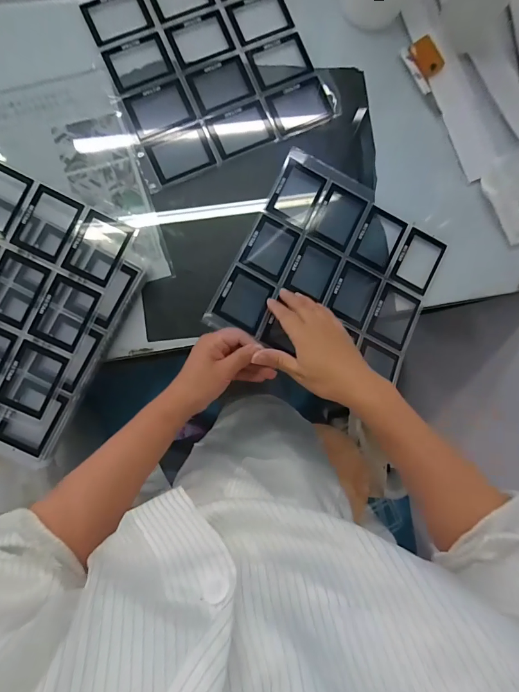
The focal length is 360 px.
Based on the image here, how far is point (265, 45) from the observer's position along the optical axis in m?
0.54

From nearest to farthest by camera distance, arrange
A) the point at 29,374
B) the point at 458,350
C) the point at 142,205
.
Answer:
the point at 29,374
the point at 142,205
the point at 458,350

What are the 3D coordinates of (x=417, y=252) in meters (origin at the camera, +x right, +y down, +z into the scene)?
(0.237, -0.138, 0.543)

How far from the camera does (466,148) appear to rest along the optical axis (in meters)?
0.55

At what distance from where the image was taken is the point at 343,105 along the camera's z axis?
544 millimetres

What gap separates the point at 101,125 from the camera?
515 mm

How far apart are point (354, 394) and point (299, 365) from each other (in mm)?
70

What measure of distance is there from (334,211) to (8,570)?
0.54 meters

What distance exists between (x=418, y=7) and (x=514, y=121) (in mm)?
224

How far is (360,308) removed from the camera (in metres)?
0.52

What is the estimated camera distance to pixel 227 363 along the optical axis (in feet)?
1.40

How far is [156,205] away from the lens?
1.695 ft

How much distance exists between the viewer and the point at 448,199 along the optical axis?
585 mm

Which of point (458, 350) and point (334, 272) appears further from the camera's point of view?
point (458, 350)

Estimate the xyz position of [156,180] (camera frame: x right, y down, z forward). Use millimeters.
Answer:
(-144, -231, 514)

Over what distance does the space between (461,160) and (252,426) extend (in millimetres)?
520

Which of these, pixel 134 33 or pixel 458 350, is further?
pixel 458 350

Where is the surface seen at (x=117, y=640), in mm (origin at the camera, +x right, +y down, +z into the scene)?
(-76, 160, 189)

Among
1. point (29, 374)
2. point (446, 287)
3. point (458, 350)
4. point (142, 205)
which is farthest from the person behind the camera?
point (458, 350)

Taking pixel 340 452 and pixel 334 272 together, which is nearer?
pixel 334 272

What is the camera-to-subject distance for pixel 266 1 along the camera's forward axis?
0.54m

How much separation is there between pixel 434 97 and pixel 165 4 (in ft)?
1.35

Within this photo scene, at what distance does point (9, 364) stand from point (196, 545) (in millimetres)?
360
